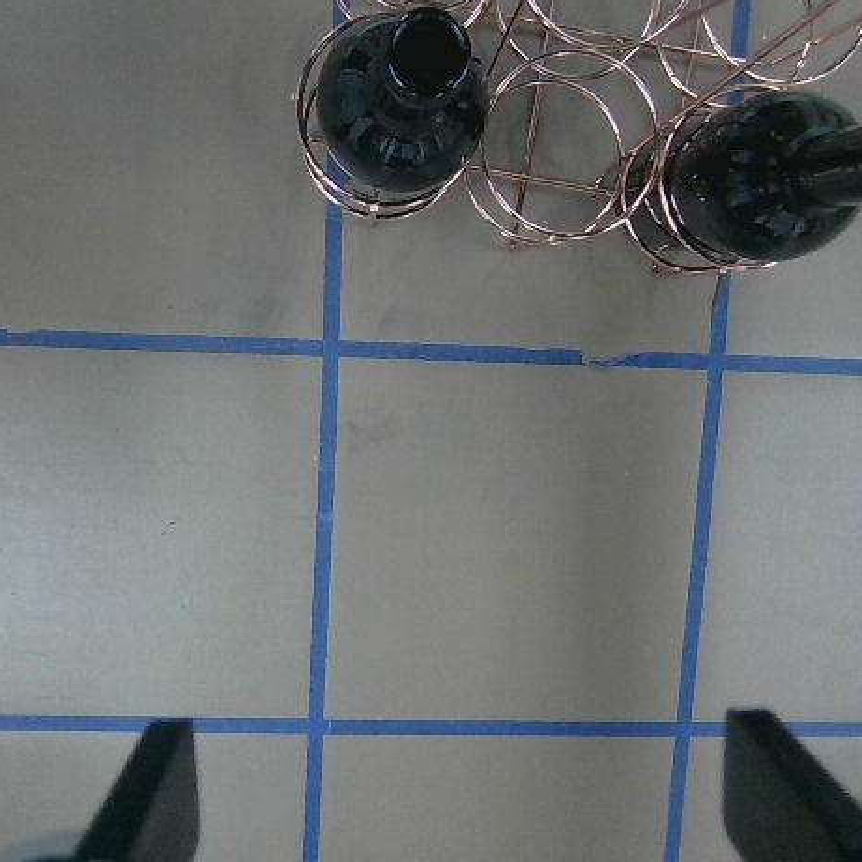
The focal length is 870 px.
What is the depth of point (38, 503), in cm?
52.4
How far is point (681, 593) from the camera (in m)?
0.555
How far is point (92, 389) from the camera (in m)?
0.519
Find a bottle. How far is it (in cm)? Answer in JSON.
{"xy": [399, 57], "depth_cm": 26.0}
